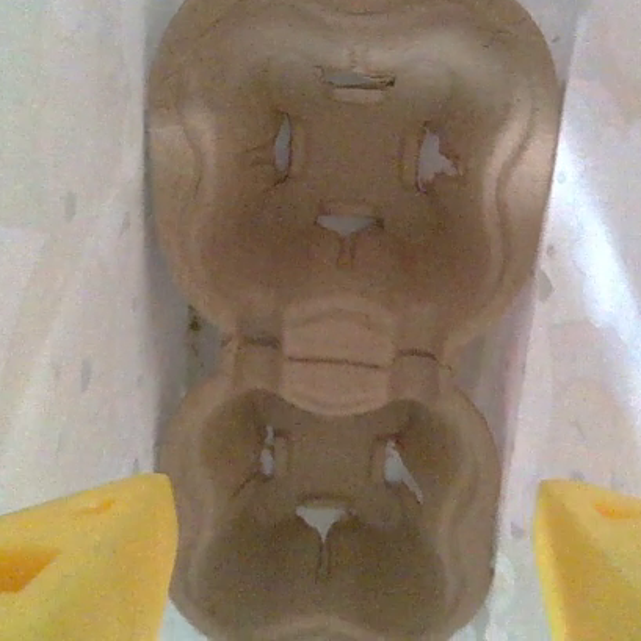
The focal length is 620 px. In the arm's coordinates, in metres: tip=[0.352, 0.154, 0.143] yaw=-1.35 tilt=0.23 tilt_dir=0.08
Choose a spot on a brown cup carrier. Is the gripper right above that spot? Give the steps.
Brown cup carrier: pixel (348, 281)
Spot straight below the gripper: (346, 334)
Offset right in the image ≈ 0.001 m
Offset up in the image ≈ 0.014 m
Image right, in the arm's axes = (cos(yaw), sin(yaw)) = (cos(-1.35), sin(-1.35)) = (0.219, -0.976)
Image up, in the arm's axes = (-sin(yaw), cos(yaw)) = (0.976, 0.219)
Move = offset right × image right + offset up × image up = 0.001 × (0.219, -0.976) + 0.014 × (0.976, 0.219) = (0.014, 0.002) m
Target = tip + move = (0.352, 0.154) + (0.014, 0.002) = (0.366, 0.156) m
Distance to move = √(0.014² + 0.002²) = 0.014 m
Lined up (within 0.02 m)? 0.014 < 0.02, so yes
